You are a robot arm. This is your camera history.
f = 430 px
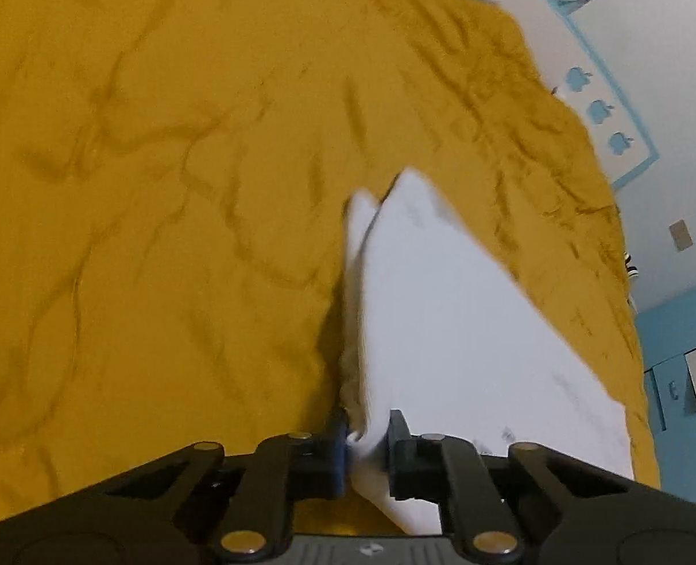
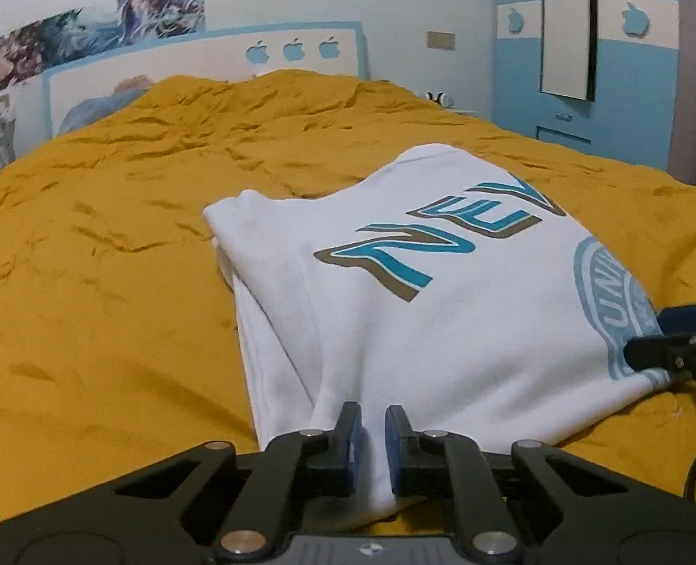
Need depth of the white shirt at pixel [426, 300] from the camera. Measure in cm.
About 18.5 cm.

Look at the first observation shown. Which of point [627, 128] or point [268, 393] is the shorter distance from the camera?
Point [268, 393].

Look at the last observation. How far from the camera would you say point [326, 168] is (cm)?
About 57.2 cm.

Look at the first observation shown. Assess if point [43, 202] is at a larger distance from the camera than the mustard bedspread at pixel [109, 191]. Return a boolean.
False

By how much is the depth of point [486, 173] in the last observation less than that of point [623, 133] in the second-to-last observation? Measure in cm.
116.3 cm.

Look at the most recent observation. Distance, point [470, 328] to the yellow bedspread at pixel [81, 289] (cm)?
About 26.2 cm.

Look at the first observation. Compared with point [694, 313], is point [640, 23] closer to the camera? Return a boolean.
True

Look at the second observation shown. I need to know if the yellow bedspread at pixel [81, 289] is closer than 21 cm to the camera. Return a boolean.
False

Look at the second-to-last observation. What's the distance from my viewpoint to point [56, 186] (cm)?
About 15.0 cm.

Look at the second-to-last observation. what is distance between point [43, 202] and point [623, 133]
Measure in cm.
About 198.8 cm.

